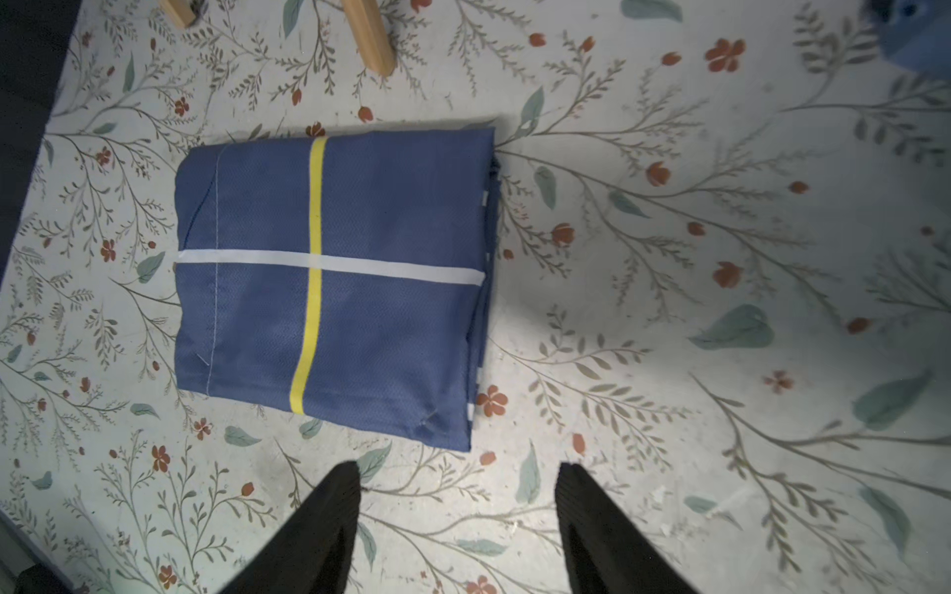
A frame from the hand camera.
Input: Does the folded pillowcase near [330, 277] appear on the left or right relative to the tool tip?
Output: Left
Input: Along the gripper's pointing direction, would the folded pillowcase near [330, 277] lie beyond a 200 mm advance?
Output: Nope
